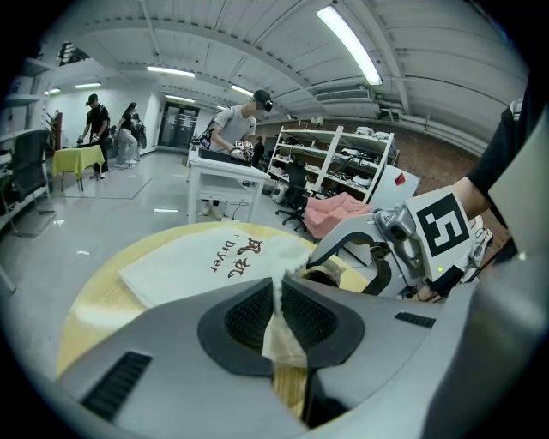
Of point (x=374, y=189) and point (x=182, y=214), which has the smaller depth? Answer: point (x=182, y=214)
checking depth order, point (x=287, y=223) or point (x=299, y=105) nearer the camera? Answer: point (x=287, y=223)
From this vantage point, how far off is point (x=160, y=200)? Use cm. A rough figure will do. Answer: 159
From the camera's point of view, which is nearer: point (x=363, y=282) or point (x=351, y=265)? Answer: point (x=363, y=282)
